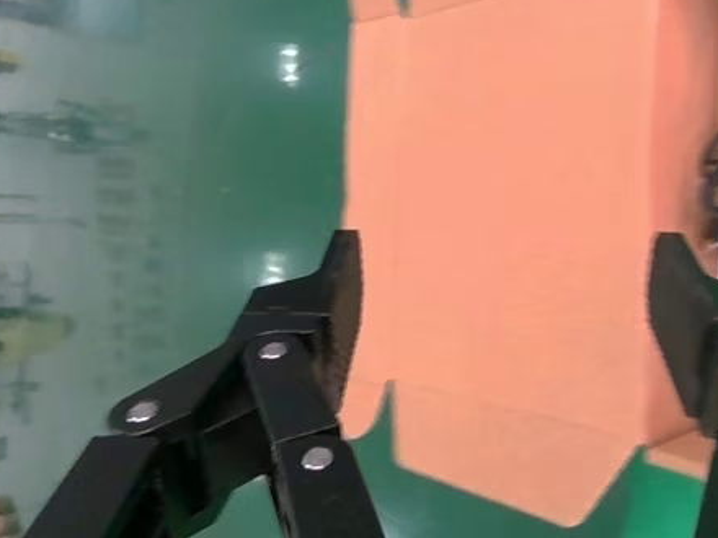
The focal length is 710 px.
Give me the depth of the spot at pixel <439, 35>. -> About 40.9 centimeters.
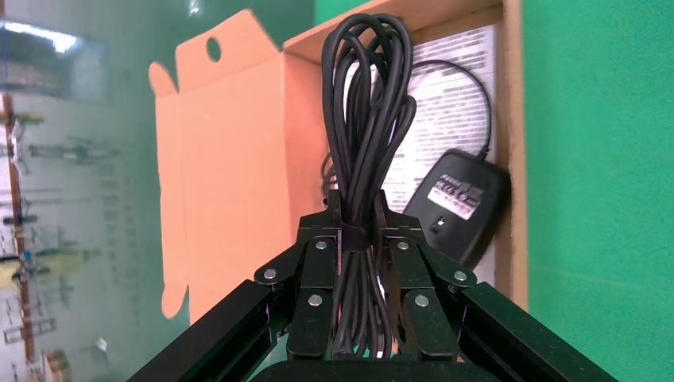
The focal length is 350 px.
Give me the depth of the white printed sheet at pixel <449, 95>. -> About 24.0 centimeters.
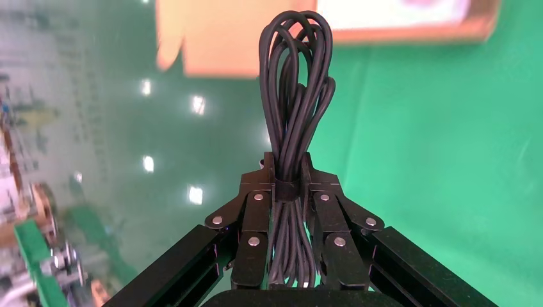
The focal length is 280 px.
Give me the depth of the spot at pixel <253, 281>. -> About 8.0 centimeters.
